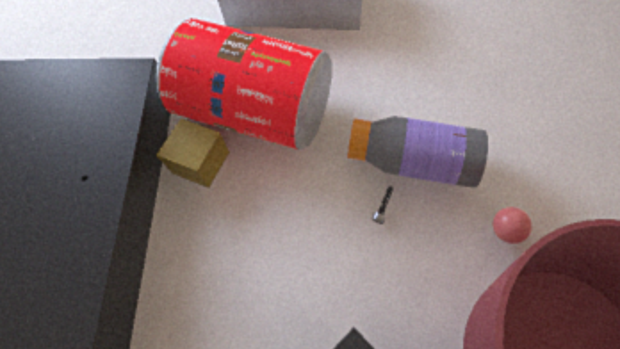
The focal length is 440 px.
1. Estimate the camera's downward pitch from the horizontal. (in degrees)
67 degrees
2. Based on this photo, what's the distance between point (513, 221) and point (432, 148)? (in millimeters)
73 millimetres
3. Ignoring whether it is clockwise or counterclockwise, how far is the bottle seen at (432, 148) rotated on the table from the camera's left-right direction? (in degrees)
12 degrees
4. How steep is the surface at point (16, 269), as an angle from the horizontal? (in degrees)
0 degrees
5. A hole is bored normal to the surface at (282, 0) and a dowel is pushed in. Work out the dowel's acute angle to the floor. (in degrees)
1 degree
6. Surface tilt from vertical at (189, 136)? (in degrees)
90 degrees
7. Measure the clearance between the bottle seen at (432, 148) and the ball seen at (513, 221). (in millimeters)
22 millimetres
